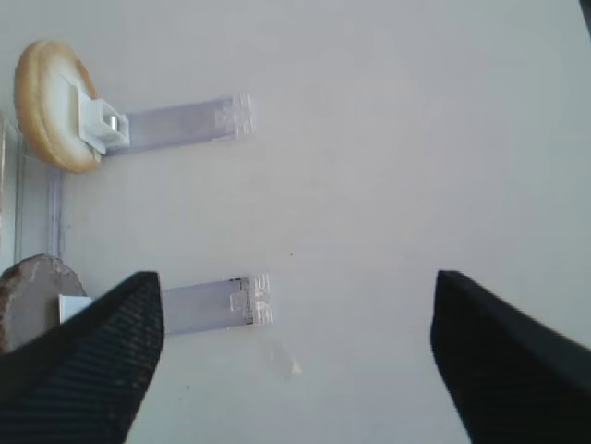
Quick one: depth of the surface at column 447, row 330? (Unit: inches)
approximately 4.4 inches
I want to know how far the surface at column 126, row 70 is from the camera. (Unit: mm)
approximately 389 millimeters
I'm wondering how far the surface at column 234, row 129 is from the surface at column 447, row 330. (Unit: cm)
approximately 28.6 centimeters
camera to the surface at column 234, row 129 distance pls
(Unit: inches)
approximately 14.4 inches
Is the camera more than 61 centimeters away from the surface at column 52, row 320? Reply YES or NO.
NO
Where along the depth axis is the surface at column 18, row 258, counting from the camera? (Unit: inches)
approximately 14.3 inches
